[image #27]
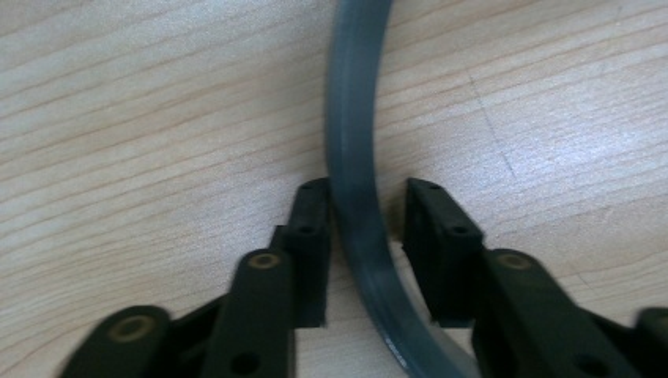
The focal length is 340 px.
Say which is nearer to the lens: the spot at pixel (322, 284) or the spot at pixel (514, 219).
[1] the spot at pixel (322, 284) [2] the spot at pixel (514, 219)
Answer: 1
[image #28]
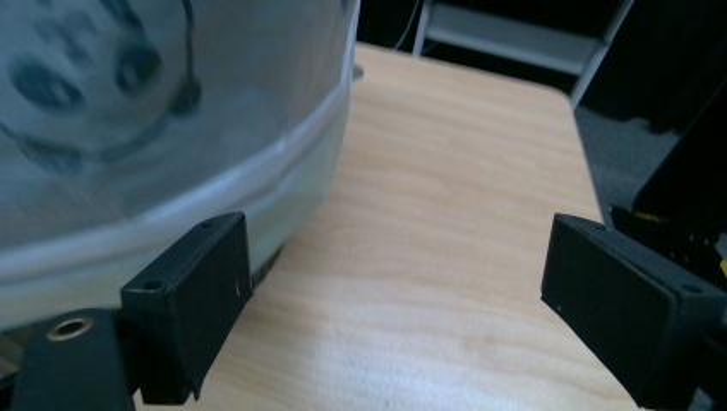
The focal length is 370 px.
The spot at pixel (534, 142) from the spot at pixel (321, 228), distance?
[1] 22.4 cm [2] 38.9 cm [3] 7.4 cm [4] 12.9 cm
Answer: 1
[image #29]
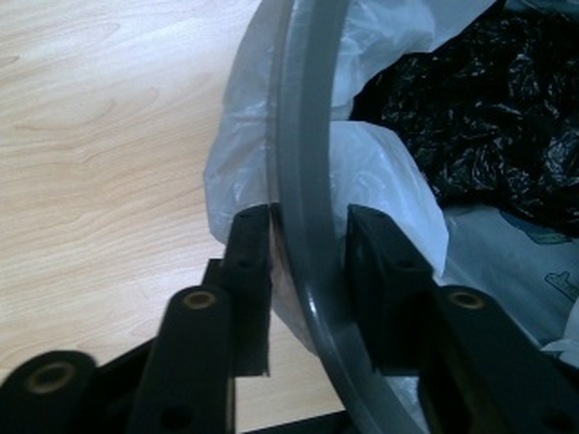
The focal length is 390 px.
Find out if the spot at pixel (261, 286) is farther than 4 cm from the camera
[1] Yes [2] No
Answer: 1
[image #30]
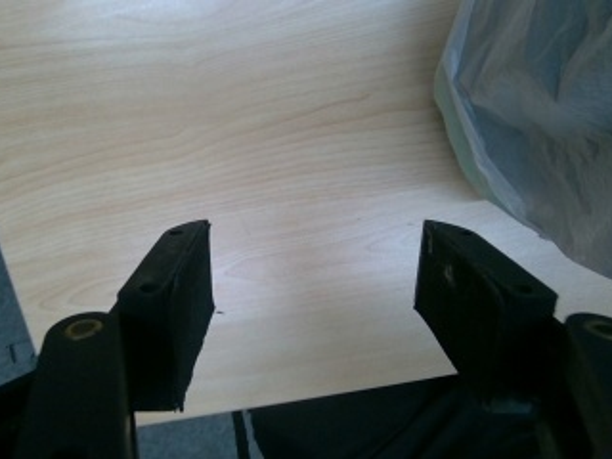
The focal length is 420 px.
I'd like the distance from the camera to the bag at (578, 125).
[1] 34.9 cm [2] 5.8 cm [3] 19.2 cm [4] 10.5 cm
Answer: 3
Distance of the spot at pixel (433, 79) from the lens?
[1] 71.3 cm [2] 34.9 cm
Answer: 2
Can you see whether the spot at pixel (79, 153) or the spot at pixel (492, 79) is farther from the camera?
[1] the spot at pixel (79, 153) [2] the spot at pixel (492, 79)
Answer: 1
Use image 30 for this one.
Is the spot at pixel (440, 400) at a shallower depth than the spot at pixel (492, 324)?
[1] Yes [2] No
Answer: 2
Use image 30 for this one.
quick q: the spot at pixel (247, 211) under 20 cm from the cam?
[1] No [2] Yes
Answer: 1
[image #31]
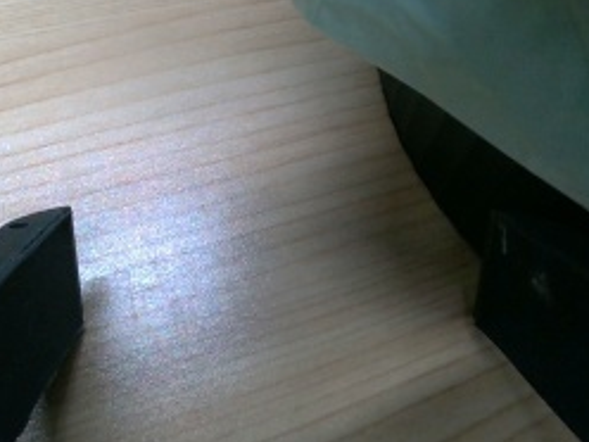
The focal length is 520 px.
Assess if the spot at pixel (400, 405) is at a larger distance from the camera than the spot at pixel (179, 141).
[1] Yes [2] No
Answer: 2
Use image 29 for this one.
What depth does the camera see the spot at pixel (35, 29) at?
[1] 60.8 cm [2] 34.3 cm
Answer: 2
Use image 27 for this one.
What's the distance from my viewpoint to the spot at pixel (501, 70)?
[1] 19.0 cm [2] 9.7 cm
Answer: 2
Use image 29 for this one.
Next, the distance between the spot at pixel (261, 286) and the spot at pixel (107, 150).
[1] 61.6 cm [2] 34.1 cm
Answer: 2
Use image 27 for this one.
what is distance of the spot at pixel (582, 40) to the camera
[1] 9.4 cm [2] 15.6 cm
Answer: 1
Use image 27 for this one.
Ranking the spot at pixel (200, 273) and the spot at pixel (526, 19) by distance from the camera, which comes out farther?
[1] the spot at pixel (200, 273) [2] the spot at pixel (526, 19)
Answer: 1
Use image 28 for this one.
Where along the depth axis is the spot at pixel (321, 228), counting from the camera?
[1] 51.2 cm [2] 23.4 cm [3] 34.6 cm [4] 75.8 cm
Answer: 2
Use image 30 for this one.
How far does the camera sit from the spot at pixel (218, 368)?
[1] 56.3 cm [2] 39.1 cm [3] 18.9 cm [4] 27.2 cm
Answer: 2
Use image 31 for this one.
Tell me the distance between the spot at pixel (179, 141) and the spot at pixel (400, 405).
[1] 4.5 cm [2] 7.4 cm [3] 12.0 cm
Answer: 2
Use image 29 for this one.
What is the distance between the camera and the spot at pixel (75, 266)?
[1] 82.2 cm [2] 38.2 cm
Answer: 2
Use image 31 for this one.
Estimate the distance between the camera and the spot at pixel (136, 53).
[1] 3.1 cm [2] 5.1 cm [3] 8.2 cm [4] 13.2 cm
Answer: 4
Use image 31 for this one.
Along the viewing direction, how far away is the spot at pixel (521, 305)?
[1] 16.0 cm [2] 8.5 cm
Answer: 2
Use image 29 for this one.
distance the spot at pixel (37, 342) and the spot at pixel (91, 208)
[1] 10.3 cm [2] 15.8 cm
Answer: 2
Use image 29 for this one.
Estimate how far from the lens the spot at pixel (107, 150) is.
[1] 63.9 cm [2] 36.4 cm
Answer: 2
